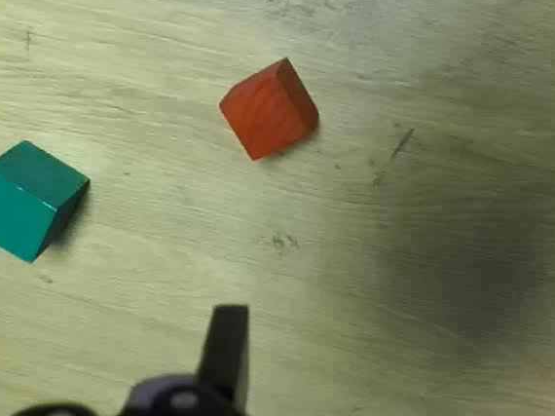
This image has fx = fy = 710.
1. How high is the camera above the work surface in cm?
41.9 centimetres
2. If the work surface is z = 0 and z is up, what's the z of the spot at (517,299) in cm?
0.0 centimetres
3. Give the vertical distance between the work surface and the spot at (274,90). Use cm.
3.5 centimetres
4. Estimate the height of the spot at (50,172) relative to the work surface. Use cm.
1.7 centimetres
